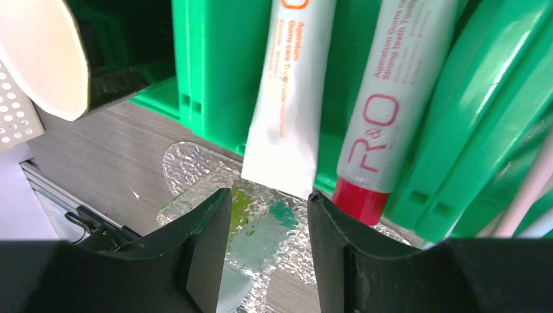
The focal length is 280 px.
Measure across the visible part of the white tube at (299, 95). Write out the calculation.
Actual size ≈ 3.4 cm
Endpoints: (259, 90), (321, 99)
Size in pixels = √((321 − 259)² + (99 − 90)²) = 63 px
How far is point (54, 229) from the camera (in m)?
0.738
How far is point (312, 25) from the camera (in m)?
0.134
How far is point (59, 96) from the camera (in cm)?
14.4
